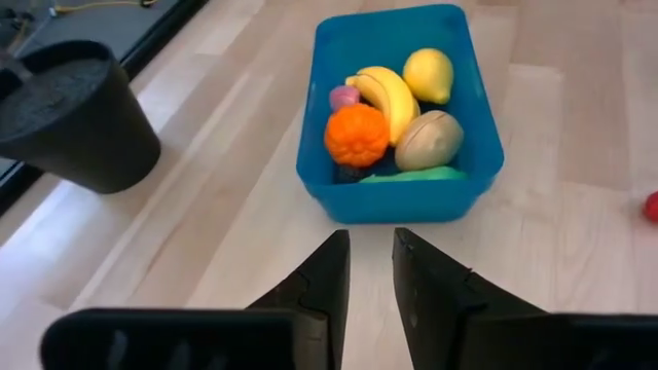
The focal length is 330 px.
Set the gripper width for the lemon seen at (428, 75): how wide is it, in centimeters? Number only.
4.1
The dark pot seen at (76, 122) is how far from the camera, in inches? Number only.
9.5
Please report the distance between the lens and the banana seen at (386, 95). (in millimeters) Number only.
279
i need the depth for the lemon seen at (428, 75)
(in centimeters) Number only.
27.5
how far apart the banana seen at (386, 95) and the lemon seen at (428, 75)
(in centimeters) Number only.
3.8
